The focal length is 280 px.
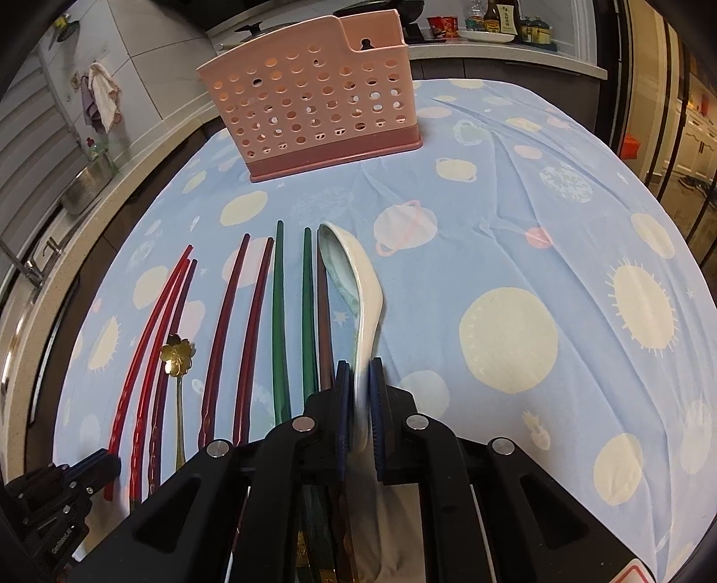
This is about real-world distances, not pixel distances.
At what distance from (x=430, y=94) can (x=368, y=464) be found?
45.8 cm

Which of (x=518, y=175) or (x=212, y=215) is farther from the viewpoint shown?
(x=212, y=215)

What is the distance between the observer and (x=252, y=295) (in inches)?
6.59

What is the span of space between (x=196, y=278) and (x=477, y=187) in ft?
0.748

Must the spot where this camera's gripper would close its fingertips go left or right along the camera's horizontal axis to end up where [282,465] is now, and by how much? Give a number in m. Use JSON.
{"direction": "left", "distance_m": 0.020}

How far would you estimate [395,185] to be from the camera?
200 mm

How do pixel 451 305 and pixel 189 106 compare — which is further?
pixel 189 106

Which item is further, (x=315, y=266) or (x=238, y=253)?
(x=238, y=253)

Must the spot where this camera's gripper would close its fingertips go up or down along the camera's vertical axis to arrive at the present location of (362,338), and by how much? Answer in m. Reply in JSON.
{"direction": "up", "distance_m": 0.019}

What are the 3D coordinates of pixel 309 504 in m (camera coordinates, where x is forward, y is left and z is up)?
(0.094, 0.022, -0.086)

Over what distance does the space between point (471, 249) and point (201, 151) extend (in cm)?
54.4

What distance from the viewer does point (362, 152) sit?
0.236m

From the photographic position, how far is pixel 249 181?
0.880 ft

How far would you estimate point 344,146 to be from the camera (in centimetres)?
23.1

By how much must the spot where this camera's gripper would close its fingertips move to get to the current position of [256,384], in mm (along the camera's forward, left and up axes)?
(3, 55, -7)

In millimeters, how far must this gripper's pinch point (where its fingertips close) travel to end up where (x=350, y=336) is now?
21

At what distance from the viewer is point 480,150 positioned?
8.26 inches

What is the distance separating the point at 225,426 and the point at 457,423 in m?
0.113

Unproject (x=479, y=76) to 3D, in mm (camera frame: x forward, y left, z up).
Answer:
(530, -333, 625)

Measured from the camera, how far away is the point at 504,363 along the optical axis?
4.39 inches

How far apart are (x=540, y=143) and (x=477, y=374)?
25.5 centimetres

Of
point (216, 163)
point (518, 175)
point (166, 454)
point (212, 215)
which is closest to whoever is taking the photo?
point (166, 454)

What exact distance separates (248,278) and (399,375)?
12.0 cm

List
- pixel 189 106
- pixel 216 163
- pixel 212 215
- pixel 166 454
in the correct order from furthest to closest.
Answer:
pixel 189 106 > pixel 216 163 > pixel 212 215 > pixel 166 454

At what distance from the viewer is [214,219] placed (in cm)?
23.9

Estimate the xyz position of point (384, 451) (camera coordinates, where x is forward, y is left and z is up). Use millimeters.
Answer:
(68, -7, -41)

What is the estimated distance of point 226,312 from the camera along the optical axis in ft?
0.540
